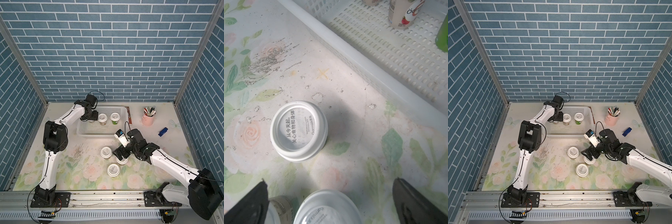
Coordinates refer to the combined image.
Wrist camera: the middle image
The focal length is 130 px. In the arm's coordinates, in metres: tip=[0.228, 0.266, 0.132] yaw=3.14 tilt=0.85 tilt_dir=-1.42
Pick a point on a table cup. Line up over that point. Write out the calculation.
Table cup: at (327, 209)
Spot straight below the gripper: (342, 174)
Offset right in the image ≈ -0.009 m
Offset up in the image ≈ -0.025 m
Image right, in the arm's axes = (cos(yaw), sin(yaw)) = (cos(3.14), sin(3.14)) = (-1.000, 0.002)
Image up, in the arm's axes = (-sin(yaw), cos(yaw)) = (-0.002, -1.000)
Move = offset right * image right + offset up * image up = -0.009 * (-1.000, 0.002) + (-0.025) * (-0.002, -1.000) = (0.009, 0.025) m
Target = tip + move = (0.228, 0.266) + (0.009, 0.025) = (0.237, 0.291) m
Length of the move = sqrt(0.009^2 + 0.025^2) = 0.027 m
Lined up to begin with (within 0.02 m)? 0.027 >= 0.02, so no
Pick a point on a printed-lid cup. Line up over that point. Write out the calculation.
Printed-lid cup: at (299, 131)
Spot straight below the gripper: (342, 174)
Offset right in the image ≈ -0.045 m
Offset up in the image ≈ 0.049 m
Image right, in the arm's axes = (cos(yaw), sin(yaw)) = (cos(3.14), sin(3.14)) = (-1.000, 0.002)
Image up, in the arm's axes = (-sin(yaw), cos(yaw)) = (-0.002, -1.000)
Move = offset right * image right + offset up * image up = -0.045 * (-1.000, 0.002) + 0.049 * (-0.002, -1.000) = (0.045, -0.049) m
Target = tip + move = (0.228, 0.266) + (0.045, -0.049) = (0.273, 0.217) m
Length of the move = sqrt(0.045^2 + (-0.049)^2) = 0.067 m
Lined up to begin with (within 0.02 m)? 0.067 >= 0.02, so no
